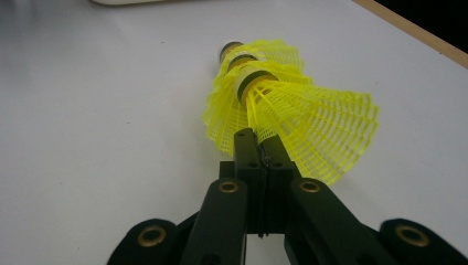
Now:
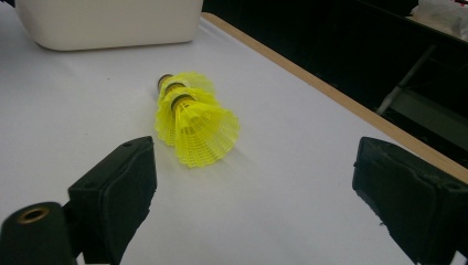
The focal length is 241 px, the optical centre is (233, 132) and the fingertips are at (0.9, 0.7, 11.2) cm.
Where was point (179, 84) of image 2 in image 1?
[250, 57]
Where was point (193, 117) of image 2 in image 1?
[282, 110]
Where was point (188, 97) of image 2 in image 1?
[266, 76]
